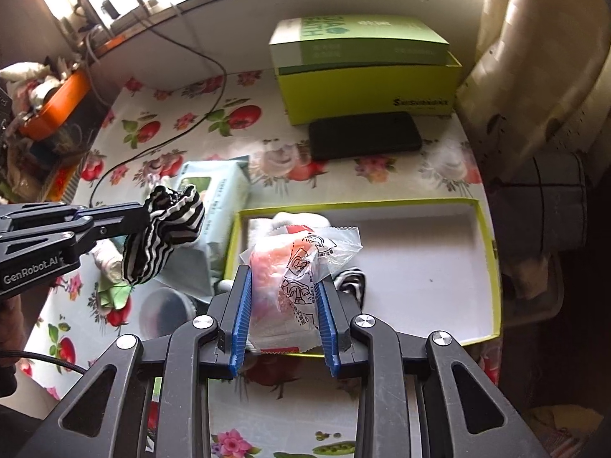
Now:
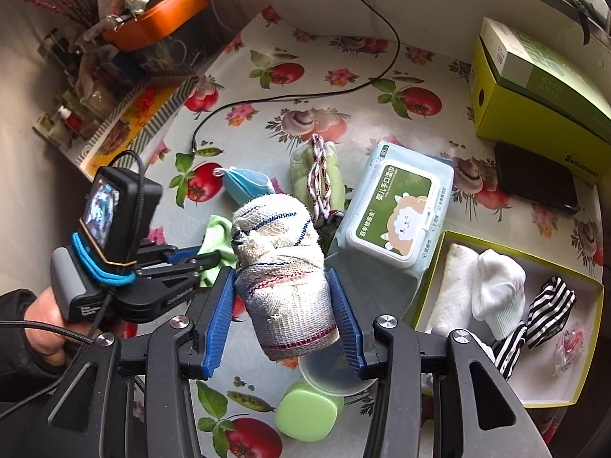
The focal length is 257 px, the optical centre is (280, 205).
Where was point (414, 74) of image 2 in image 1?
[242, 95]
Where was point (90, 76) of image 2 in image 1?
[16, 167]
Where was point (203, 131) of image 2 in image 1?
[96, 195]
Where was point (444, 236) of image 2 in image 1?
[239, 215]
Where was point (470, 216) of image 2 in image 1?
[281, 193]
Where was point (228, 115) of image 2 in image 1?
[111, 178]
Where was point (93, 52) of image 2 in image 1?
[15, 146]
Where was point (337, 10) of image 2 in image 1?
[179, 65]
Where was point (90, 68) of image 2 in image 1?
[15, 160]
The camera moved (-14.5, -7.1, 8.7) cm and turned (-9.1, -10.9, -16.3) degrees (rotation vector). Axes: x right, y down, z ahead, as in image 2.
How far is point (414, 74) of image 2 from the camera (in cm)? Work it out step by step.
Same point in image 1: (242, 95)
Lens distortion: too large to triangulate
Depth ≈ 35.8 cm
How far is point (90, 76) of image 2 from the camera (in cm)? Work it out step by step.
Same point in image 1: (16, 167)
Lens distortion: too large to triangulate
Depth ≈ 52.0 cm
